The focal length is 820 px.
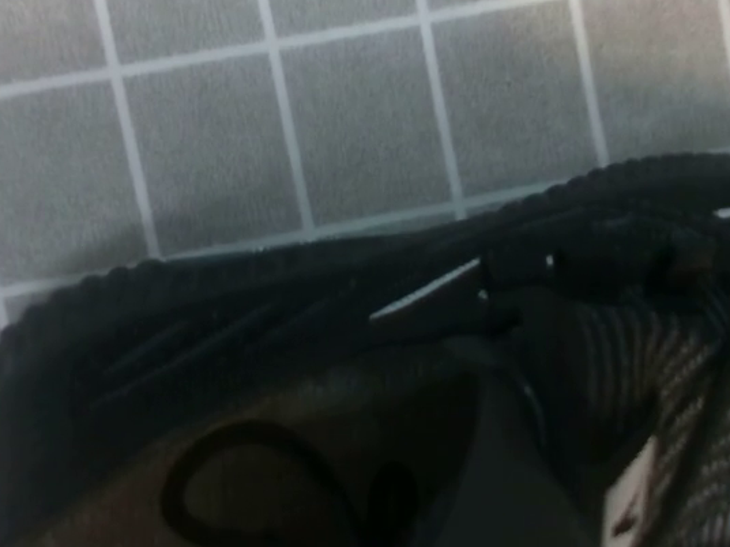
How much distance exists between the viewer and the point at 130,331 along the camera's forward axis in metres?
0.184

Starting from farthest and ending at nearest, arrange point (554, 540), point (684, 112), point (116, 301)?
point (684, 112)
point (116, 301)
point (554, 540)

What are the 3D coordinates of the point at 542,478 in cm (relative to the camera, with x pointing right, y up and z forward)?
(1.8, -2.0, 8.2)

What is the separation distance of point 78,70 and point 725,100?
0.539ft

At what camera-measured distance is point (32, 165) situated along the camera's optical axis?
7.92 inches

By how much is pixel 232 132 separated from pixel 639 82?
0.105 m

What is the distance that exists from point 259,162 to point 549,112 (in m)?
0.075

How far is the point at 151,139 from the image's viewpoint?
0.203 metres

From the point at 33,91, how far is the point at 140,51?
2.8 cm

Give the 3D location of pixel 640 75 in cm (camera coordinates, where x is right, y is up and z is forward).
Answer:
(7.1, 5.1, 21.3)

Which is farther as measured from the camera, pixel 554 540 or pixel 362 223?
pixel 362 223

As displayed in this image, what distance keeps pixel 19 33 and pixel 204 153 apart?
2.05 inches

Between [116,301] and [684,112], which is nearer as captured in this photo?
[116,301]

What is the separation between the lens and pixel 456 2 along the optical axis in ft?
0.684

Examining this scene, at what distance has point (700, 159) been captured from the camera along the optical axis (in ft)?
0.687

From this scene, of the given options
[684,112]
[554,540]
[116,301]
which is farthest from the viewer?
[684,112]

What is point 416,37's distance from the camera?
0.208 metres

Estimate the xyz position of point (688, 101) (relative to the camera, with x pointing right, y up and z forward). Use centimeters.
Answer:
(8.4, 4.5, 21.5)

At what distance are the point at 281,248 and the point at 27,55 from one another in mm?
77

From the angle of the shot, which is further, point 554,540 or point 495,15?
point 495,15

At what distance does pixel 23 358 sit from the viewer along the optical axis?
0.188 m

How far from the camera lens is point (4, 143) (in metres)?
0.200

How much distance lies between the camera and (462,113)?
8.26 inches
